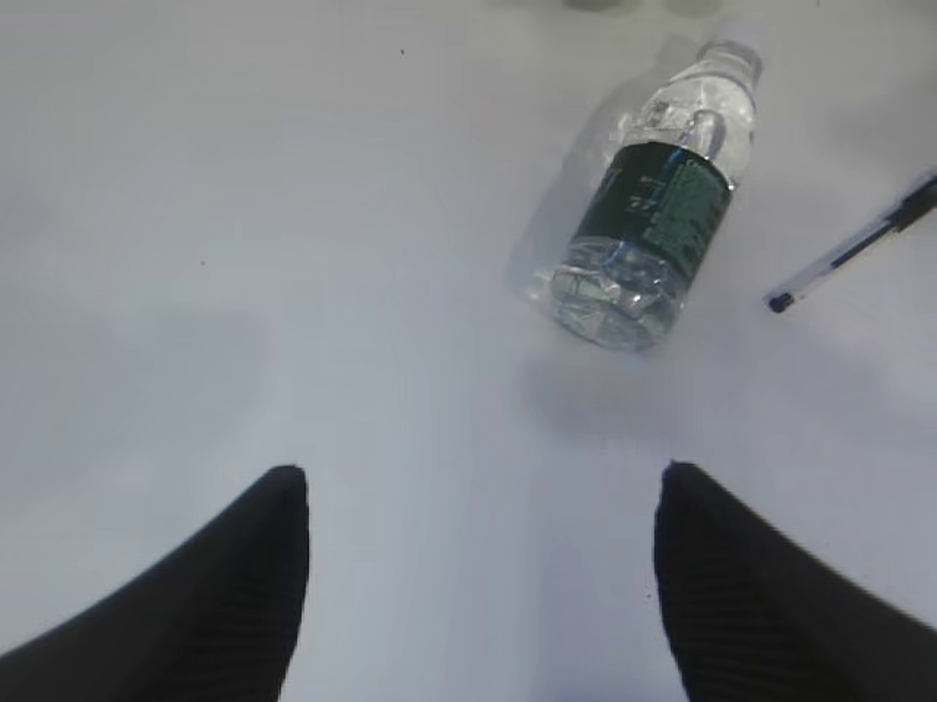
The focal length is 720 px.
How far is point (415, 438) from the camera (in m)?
0.341
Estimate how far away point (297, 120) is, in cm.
37.8
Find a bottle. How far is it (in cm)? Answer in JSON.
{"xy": [636, 252], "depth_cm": 31.1}
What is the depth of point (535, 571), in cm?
33.0
